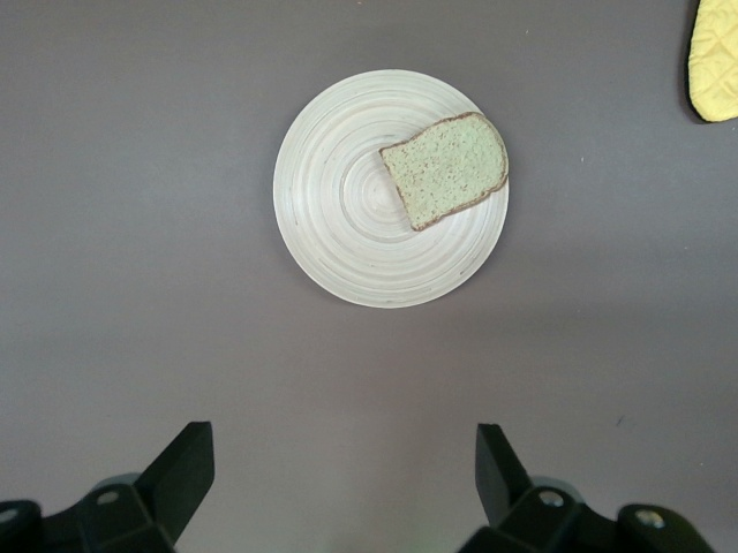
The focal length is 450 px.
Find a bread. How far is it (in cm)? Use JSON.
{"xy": [446, 169], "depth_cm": 56.3}
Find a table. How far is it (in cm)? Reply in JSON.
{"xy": [347, 462], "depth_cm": 67.5}
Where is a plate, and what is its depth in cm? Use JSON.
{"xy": [347, 220], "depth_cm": 61.0}
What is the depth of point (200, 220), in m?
0.63
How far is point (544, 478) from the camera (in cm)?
66.4
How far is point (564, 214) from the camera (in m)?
0.61
